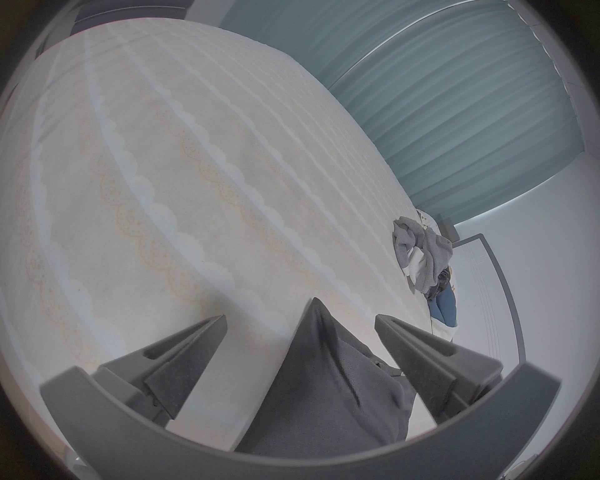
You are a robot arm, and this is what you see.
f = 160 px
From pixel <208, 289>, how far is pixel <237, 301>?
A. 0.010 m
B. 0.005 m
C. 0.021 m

C.

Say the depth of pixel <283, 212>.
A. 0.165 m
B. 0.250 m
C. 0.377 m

A.

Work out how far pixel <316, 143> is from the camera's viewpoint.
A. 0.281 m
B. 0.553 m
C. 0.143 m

A.

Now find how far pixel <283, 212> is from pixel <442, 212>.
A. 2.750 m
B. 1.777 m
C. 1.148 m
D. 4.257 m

B.

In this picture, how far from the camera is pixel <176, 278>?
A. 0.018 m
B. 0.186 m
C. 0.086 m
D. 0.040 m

C.

